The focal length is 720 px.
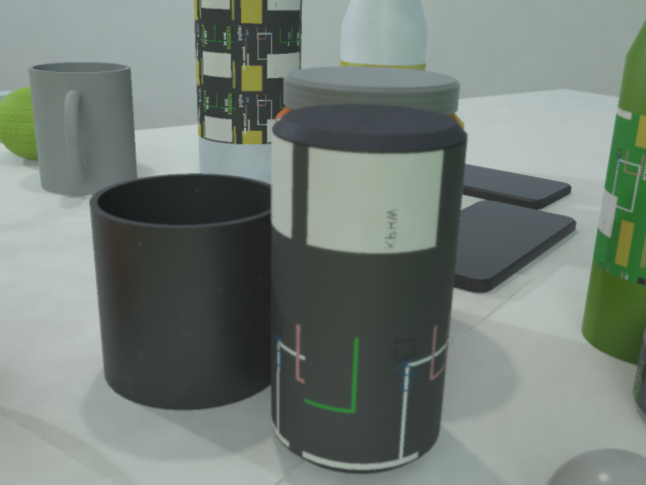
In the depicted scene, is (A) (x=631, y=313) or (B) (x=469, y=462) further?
(A) (x=631, y=313)

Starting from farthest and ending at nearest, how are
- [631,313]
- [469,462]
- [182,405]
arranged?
[631,313] → [182,405] → [469,462]

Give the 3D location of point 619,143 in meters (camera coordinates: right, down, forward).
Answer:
(0.135, -0.045, 0.328)

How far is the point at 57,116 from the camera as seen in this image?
556 mm

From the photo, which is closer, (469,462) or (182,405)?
(469,462)

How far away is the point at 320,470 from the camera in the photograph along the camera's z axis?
0.854 ft

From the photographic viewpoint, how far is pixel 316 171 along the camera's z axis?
0.726 ft

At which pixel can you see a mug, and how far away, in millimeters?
(96, 125), 563 millimeters

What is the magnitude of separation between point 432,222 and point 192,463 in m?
0.123

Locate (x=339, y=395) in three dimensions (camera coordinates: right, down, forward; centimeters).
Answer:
(0.6, 5.2, 24.3)

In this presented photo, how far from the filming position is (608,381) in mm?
325

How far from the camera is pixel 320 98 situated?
11.85 inches

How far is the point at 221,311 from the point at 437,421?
0.092 meters

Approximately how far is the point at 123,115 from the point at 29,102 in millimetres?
125

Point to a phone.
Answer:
(503, 242)

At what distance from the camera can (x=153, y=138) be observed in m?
0.795

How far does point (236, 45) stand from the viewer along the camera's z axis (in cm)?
56.2

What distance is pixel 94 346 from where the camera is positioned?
0.341 m

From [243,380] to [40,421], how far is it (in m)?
0.080
